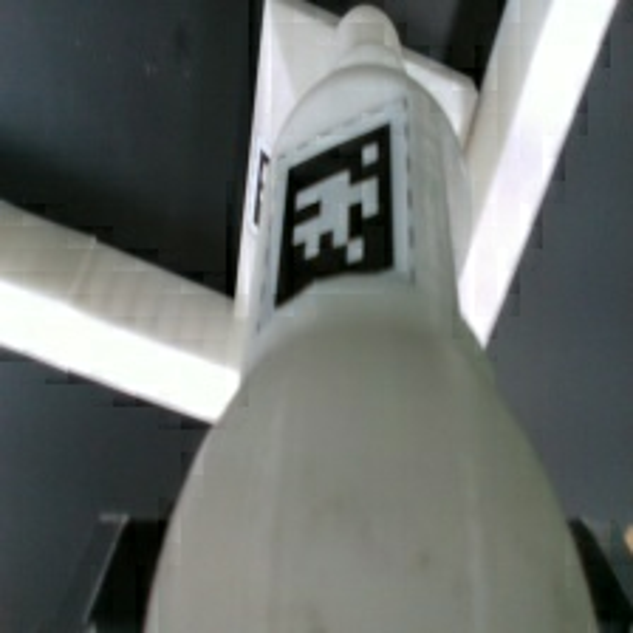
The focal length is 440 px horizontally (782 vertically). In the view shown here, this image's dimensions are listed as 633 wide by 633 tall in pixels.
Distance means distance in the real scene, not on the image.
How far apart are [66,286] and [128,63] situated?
2.31 inches

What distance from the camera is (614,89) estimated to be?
0.613ft

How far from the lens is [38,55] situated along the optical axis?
181 millimetres

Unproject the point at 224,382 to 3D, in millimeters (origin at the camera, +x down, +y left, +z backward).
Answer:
(18, 42, -195)

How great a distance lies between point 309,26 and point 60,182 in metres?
0.119

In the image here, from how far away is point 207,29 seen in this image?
0.178 m

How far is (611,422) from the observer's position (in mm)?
249

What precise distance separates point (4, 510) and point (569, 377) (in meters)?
0.327

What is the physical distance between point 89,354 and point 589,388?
0.248 metres

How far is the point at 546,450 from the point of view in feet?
0.838

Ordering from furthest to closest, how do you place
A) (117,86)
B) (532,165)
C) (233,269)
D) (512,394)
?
(512,394) > (233,269) > (117,86) > (532,165)

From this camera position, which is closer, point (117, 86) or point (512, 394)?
point (117, 86)

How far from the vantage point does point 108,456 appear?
0.254 meters

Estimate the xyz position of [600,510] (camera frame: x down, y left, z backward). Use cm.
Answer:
(6.8, -17.0, -27.2)

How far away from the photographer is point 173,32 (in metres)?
0.178

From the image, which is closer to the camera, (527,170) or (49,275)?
(527,170)

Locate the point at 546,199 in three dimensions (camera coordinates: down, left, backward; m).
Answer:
(-0.029, -0.102, -0.203)

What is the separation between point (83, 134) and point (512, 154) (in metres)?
0.174

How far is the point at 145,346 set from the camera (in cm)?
18.8

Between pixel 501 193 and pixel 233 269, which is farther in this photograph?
pixel 233 269

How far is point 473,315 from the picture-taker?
0.188 metres

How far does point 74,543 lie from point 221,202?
17.2cm

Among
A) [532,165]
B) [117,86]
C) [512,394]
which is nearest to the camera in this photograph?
[532,165]
